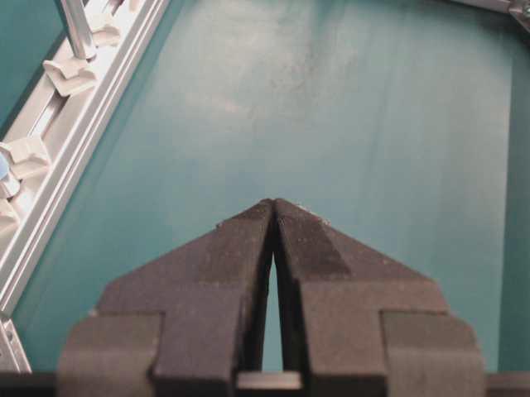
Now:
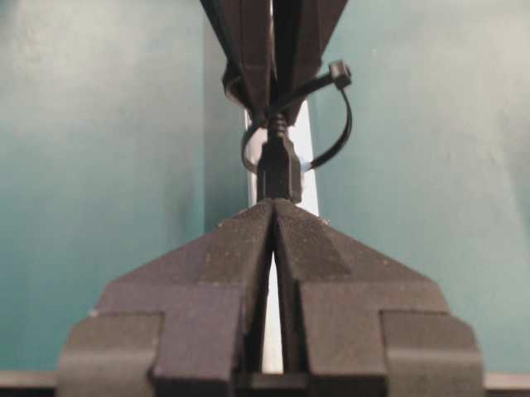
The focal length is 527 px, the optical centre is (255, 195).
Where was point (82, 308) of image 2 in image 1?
hidden
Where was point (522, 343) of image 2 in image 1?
out of view
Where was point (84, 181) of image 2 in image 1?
[389, 210]
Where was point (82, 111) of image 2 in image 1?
[391, 143]
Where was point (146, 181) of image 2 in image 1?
[448, 227]
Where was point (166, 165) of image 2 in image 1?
[468, 216]
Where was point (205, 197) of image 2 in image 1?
[504, 258]
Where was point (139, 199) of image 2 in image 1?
[440, 242]
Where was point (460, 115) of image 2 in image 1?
out of view
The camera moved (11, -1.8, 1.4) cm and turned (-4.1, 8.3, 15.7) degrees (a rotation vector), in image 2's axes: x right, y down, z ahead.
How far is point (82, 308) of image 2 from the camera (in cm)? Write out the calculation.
Same point in image 1: hidden, so can't triangulate
Depth ≈ 23.4 cm
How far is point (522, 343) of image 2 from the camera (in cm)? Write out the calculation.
Same point in image 1: out of view, so can't triangulate
Depth ≈ 24.1 cm
